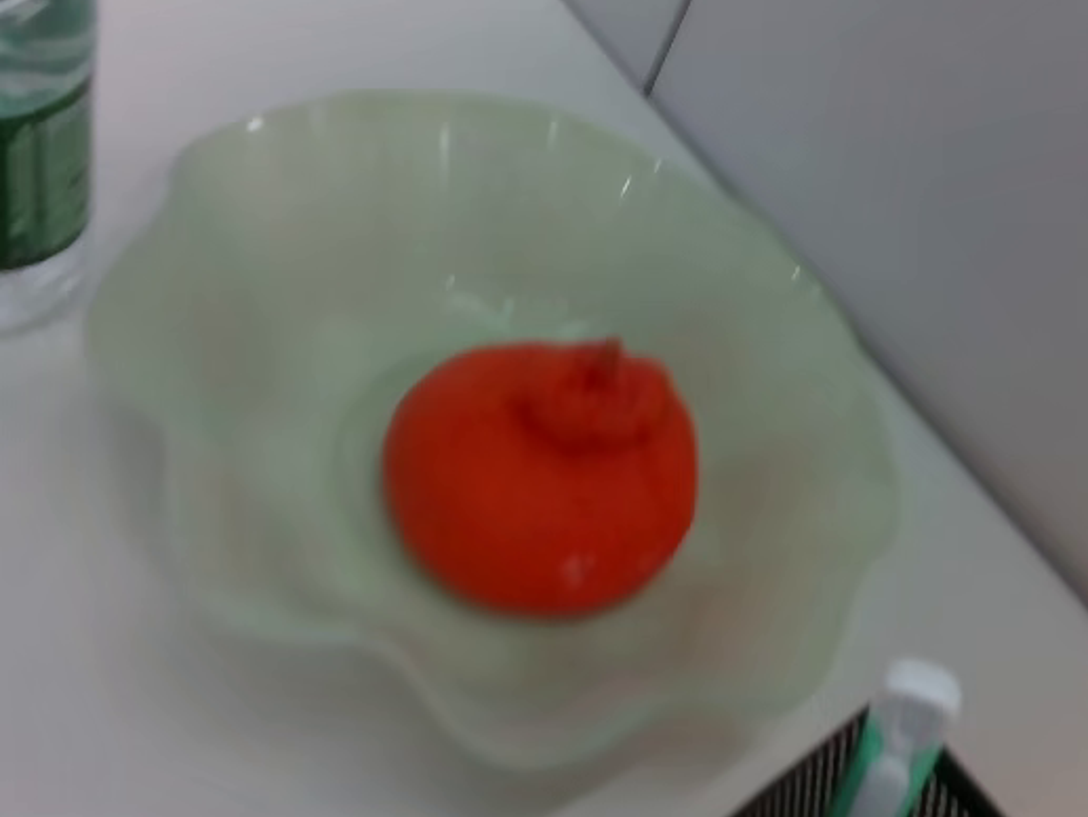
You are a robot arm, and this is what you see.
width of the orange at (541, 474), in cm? I'd estimate 8.6 cm.
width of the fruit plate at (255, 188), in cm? I'd estimate 22.1 cm.
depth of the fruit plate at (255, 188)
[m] 0.360 m, roughly.
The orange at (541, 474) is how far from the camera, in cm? Close to 33.6 cm.
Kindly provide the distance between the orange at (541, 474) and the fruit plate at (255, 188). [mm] That's roughly 117 mm.
